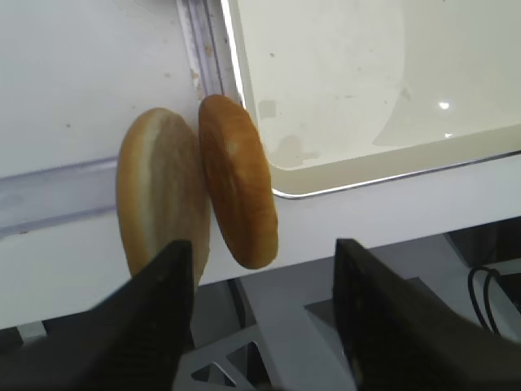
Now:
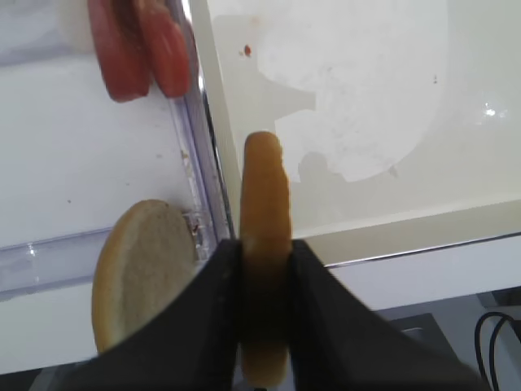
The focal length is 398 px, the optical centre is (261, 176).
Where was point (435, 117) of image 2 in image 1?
[444, 37]
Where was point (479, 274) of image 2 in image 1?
[483, 204]
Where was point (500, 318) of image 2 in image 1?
[486, 273]
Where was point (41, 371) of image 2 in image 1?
[31, 326]
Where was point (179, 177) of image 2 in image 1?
[188, 99]
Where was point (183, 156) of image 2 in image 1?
[193, 76]
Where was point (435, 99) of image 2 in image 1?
[444, 18]
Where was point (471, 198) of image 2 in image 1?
[476, 123]
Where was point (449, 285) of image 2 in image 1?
[455, 217]
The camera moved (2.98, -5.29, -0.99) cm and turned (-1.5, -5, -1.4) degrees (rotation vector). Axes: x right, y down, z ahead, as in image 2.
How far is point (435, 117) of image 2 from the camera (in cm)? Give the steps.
Same point in image 1: (444, 37)
Lens distortion: small
Corrected for the turn = (444, 37) rotated by (1.5, 5, 1.4) degrees = (494, 24)
Shift in y = 24 - 117 = -93 px
Pixels from centre = 24 - 176 = -152 px
Depth = (focal length * move down - pixels from centre * move ahead) / shift = (398 * (-5.29) - (-152) * (-0.99)) / (-93) = (-2105.42 - 150.48) / (-93) = -2255.9 / (-93) = 24.3 cm
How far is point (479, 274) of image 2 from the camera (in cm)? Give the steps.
Same point in image 1: (483, 204)
Lens distortion: small
Corrected for the turn = (483, 204) rotated by (1.5, 5, 1.4) degrees = (530, 201)
Shift in y = 201 - 274 = -73 px
Pixels from centre = 201 - 176 = 25 px
Depth = (focal length * move down - pixels from centre * move ahead) / shift = (398 * (-5.29) - 25 * (-0.99)) / (-73) = (-2105.42 - (-24.75)) / (-73) = -2080.67 / (-73) = 28.5 cm
